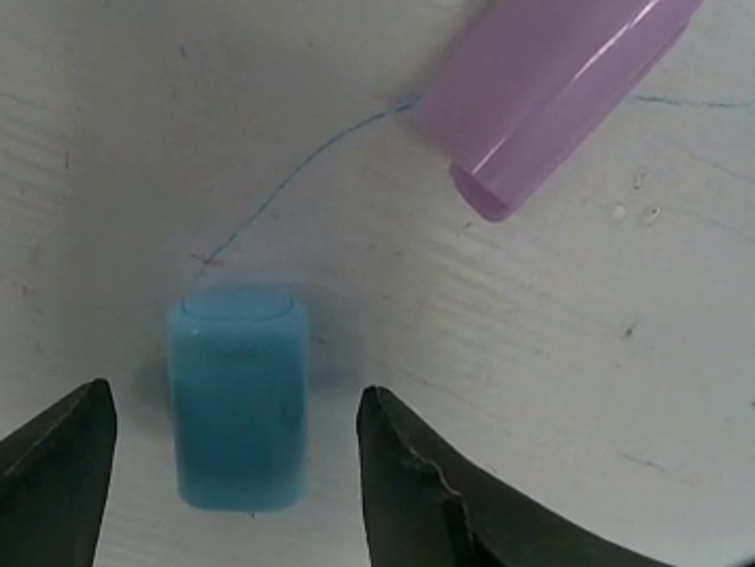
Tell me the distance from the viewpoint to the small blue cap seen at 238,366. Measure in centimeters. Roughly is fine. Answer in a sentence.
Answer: The z-distance from the camera to the small blue cap seen at 238,366 is 14 centimeters.
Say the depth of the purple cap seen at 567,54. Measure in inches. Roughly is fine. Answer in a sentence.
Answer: From the viewpoint of this photo, the purple cap seen at 567,54 is 4 inches away.
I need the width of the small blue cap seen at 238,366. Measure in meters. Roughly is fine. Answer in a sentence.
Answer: Measured across, the small blue cap seen at 238,366 comes to 0.02 meters.
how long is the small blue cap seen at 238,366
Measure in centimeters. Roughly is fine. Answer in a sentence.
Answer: In the real world, the longest dimension of the small blue cap seen at 238,366 is about 4 centimeters.
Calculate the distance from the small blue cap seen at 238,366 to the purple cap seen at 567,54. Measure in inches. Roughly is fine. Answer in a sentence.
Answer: In the real scene, the small blue cap seen at 238,366 and the purple cap seen at 567,54 are separated by 3 inches, point to point.
